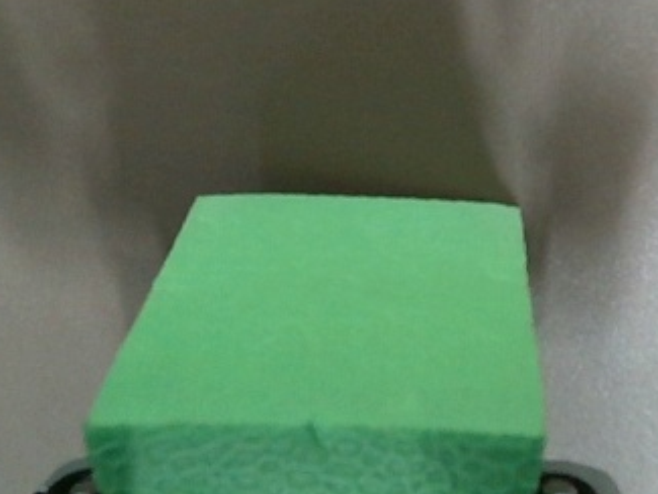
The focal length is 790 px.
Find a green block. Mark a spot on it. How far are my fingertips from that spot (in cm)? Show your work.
Where the fingertips would meet: at (349, 445), depth ~ 16.4 cm
Green block: at (318, 434), depth ~ 9.8 cm
Forward = object depth - fingertip depth = 9.8 - 16.4 = -6.6 cm
Right of the fingertips ~ 0.0 cm
Down from the fingertips ~ -2.6 cm
Straight-line distance = sqrt(forward**2 + right**2 + down**2) = sqrt((-6.6)**2 + 0.0**2 + (-2.6)**2) = 7.1 cm
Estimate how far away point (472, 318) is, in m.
0.12
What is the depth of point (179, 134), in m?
0.15
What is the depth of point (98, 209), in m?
0.16
